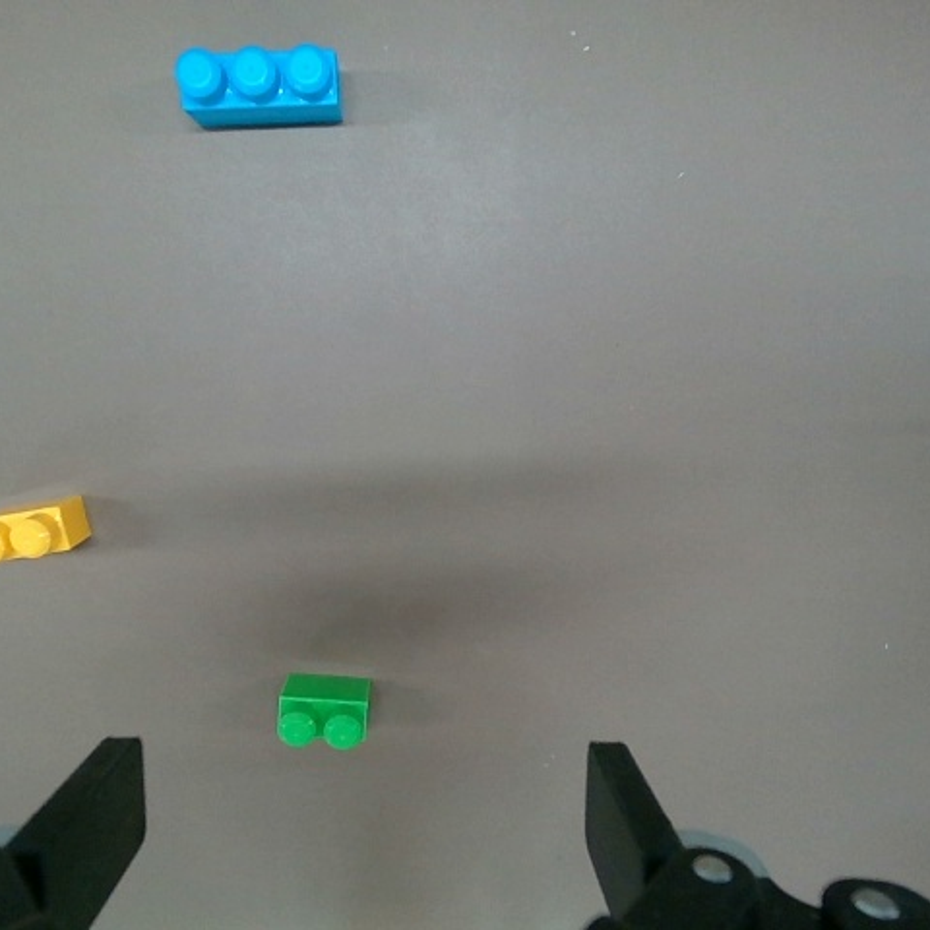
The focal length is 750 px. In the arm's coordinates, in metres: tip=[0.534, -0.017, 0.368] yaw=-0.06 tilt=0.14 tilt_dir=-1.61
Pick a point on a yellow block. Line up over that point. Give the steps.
Yellow block: pixel (47, 527)
Going straight down, the gripper lands at: (400, 441)
Gap right in the picture ≈ -0.233 m
Gap up in the picture ≈ -0.045 m
Picture right, in the arm's axes = (cos(yaw), sin(yaw)) = (cos(-0.06), sin(-0.06)) = (0.998, -0.060)
Picture up, in the arm's axes = (-sin(yaw), cos(yaw)) = (0.060, 0.998)
Move = gap right × picture right + gap up × picture up = -0.233 × (0.998, -0.060) + (-0.045) × (0.060, 0.998) = (-0.235, -0.031) m
New position = tip + move = (0.534, -0.017) + (-0.235, -0.031) = (0.299, -0.048) m
Length of the move = √((-0.235)² + (-0.031)²) = 0.237 m
Lined up before the move (within 0.02 m)? 0.237 ≥ 0.02, so no
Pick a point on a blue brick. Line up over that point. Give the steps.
Blue brick: pixel (252, 86)
Going straight down, the gripper lands at: (400, 441)
Gap right in the picture ≈ -0.080 m
Gap up in the picture ≈ 0.222 m
Picture right, in the arm's axes = (cos(yaw), sin(yaw)) = (cos(-0.06), sin(-0.06)) = (0.998, -0.060)
Picture up, in the arm's axes = (-sin(yaw), cos(yaw)) = (0.060, 0.998)
Move = gap right × picture right + gap up × picture up = -0.080 × (0.998, -0.060) + 0.222 × (0.060, 0.998) = (-0.067, 0.226) m
New position = tip + move = (0.534, -0.017) + (-0.067, 0.226) = (0.467, 0.209) m
Length of the move = √((-0.067)² + 0.226²) = 0.236 m
Lined up before the move (within 0.02 m)? 0.236 ≥ 0.02, so no
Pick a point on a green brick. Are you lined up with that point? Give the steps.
Green brick: pixel (318, 706)
Going straight down, the gripper lands at: (400, 441)
Gap right in the picture ≈ -0.060 m
Gap up in the picture ≈ -0.180 m
Picture right, in the arm's axes = (cos(yaw), sin(yaw)) = (cos(-0.06), sin(-0.06)) = (0.998, -0.060)
Picture up, in the arm's axes = (-sin(yaw), cos(yaw)) = (0.060, 0.998)
Move = gap right × picture right + gap up × picture up = -0.060 × (0.998, -0.060) + (-0.180) × (0.060, 0.998) = (-0.071, -0.176) m
New position = tip + move = (0.534, -0.017) + (-0.071, -0.176) = (0.463, -0.193) m
Length of the move = √((-0.071)² + (-0.176)²) = 0.190 m
Lined up (within 0.02 m)? 0.190 ≥ 0.02, so no
